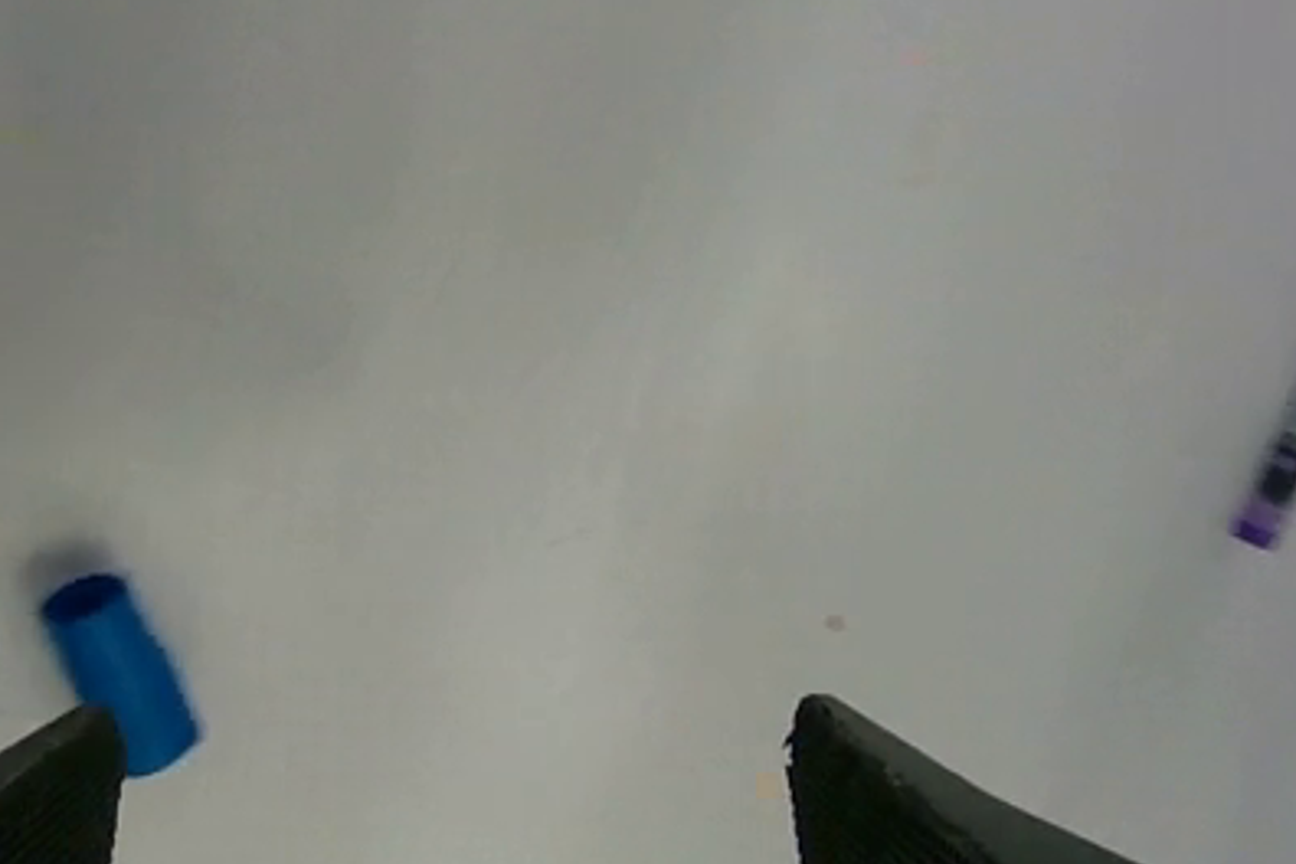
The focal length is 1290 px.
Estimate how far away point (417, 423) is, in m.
0.21
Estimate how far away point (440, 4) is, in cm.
18.5
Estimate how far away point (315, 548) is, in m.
0.21
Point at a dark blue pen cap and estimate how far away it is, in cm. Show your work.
Position in the image: (119, 672)
Edges: (71, 584), (172, 764)
Apparent size = √((172 − 71)² + (764 − 584)²) = 206 px
Physical size ≈ 3.3 cm
Depth = focal length × physical size ÷ apparent size = 1290 × 3.3 ÷ 206 = 20.7 cm
